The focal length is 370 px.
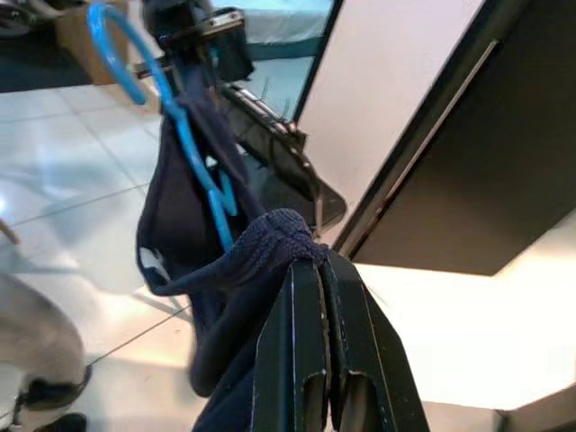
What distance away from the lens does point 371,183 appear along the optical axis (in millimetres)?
1073

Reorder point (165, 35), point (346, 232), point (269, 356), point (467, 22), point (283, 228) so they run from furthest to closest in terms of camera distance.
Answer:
point (346, 232) > point (467, 22) > point (165, 35) > point (283, 228) > point (269, 356)

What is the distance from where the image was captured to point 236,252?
4.33 inches

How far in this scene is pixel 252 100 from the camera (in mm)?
827

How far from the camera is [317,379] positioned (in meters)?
0.07

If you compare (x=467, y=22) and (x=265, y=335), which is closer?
(x=265, y=335)

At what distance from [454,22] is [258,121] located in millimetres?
514

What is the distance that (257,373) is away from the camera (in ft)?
0.22

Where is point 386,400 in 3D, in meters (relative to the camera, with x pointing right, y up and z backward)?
(0.017, -0.033, -0.063)

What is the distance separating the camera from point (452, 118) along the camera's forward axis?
0.98m

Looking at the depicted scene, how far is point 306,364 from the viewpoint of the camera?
66 mm

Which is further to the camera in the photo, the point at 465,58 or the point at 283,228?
the point at 465,58

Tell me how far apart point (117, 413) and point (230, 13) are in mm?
964

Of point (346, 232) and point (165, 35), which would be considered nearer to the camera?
point (165, 35)

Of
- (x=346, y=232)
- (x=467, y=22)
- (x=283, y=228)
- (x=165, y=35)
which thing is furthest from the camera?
(x=346, y=232)

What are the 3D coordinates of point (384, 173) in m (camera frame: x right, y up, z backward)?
(0.278, 0.121, -1.044)

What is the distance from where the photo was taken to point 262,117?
31.11 inches

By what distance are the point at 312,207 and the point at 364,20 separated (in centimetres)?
52.6

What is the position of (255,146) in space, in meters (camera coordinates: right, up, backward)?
(-0.082, 0.164, -0.859)

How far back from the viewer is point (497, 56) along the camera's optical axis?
0.89 meters

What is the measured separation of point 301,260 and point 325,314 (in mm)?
20

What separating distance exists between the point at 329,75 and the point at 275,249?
105.4 cm
